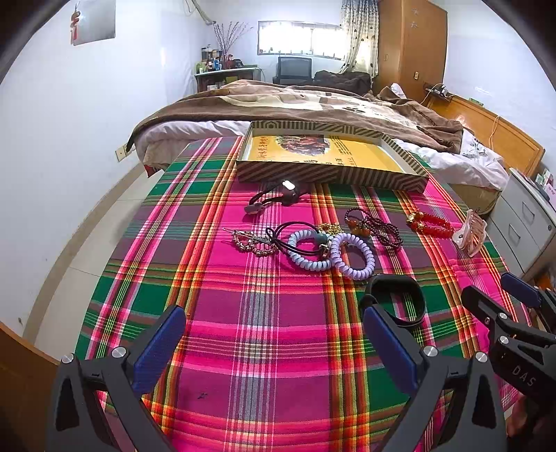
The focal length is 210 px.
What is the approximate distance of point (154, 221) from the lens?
0.814ft

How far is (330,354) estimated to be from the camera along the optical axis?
0.478 ft

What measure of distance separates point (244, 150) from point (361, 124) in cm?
69.8

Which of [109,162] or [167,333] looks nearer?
[167,333]

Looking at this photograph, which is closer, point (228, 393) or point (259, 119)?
point (228, 393)

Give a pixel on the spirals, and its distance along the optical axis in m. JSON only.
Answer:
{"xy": [295, 239], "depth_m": 0.219}

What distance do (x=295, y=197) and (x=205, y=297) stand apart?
0.170m

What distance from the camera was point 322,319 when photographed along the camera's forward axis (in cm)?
16.7

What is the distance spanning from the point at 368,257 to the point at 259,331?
5.10 inches

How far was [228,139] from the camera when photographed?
0.443 meters

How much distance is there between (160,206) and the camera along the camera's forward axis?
269 millimetres

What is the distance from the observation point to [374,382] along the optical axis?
126 millimetres

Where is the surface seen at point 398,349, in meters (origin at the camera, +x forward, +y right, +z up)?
(0.070, 0.051, -0.044)

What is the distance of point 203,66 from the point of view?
71.30 inches

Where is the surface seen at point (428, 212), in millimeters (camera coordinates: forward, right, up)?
(274, 243, 48)

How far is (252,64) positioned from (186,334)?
3065 millimetres

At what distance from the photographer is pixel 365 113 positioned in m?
0.980

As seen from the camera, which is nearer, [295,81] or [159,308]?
[159,308]

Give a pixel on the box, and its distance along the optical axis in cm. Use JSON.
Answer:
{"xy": [289, 172], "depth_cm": 29.6}
